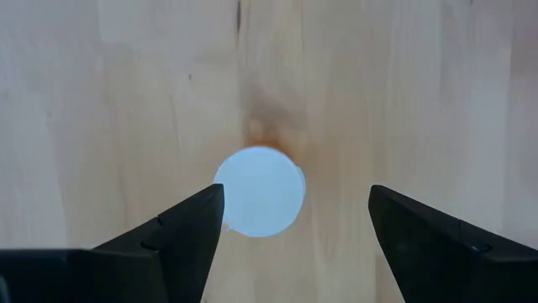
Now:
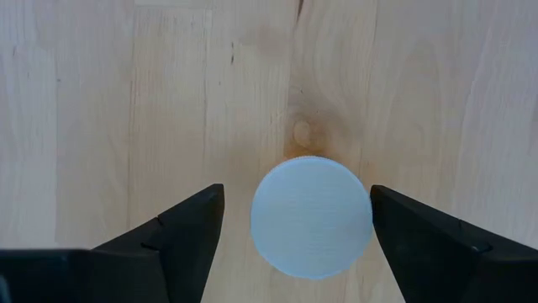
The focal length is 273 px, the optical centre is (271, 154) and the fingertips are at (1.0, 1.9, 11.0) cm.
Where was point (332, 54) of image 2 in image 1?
[270, 61]
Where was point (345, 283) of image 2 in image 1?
[311, 243]
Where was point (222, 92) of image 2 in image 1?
[186, 103]
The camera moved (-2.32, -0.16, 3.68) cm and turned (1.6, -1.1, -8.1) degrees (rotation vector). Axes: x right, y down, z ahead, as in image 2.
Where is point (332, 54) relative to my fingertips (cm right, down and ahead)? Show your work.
In image 1: (270, 61)
Lens distortion: small
Without the rotation = (270, 61) rotated by (-1.6, 1.1, 8.1) degrees = (288, 71)
Parallax in x = 288 − 332 = -44 px
Pixels from centre = 288 − 271 = 17 px
Depth = (focal length × move right − pixels from centre × move ahead) ÷ parallax = (273 × (-2.32) − 17 × 3.68) ÷ (-44) = (-633.36 − 62.56) ÷ (-44) = -695.92 ÷ (-44) = 15.8 cm
Right of the camera = (x − centre x) × depth ÷ focal length = (332 − 271) × 15.8 ÷ 273 = 3.5 cm
Down from the camera = (y − centre y) × depth ÷ focal length = (54 − 154) × 15.8 ÷ 273 = -5.8 cm
From the fingertips = (right, down, depth) − fingertips = (3.5, -5.8, 15.8) − (1.0, 1.9, 11.0) = (2.5, -7.7, 4.8) cm
Between the fingers? no
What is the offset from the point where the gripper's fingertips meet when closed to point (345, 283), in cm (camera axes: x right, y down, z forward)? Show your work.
In image 1: (311, 243)
Lens distortion: small
Without the rotation = (311, 243) rotated by (-1.6, 1.1, 8.1) degrees = (303, 257)
Parallax in x = 303 − 345 = -42 px
Pixels from centre = 303 − 271 = 32 px
Depth = (focal length × move right − pixels from centre × move ahead) ÷ parallax = (273 × (-2.32) − 32 × 3.68) ÷ (-42) = (-633.36 − 117.76) ÷ (-42) = -751.12 ÷ (-42) = 17.9 cm
Right of the camera = (x − centre x) × depth ÷ focal length = (345 − 271) × 17.9 ÷ 273 = 4.9 cm
Down from the camera = (y − centre y) × depth ÷ focal length = (283 − 154) × 17.9 ÷ 273 = 8.5 cm
From the fingertips = (right, down, depth) − fingertips = (4.9, 8.5, 17.9) − (1.0, 1.9, 11.0) = (3.9, 6.6, 6.9) cm
Between the fingers? no
